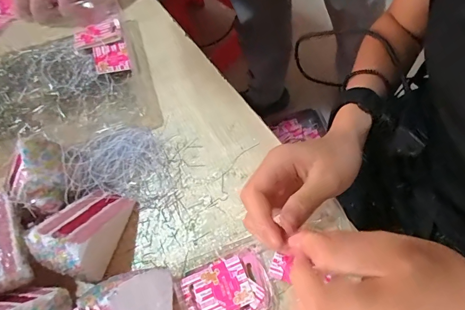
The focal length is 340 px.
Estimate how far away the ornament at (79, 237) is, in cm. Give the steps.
Opposite edges: (108, 192), (70, 277)
Physical size ~ 8.7 cm
Size in the image = sqrt((108 - 70)**2 + (277 - 192)**2) = 93 px
Depth = focal length * physical size / size in the image = 340 * 8.7 / 93 = 31.8 cm
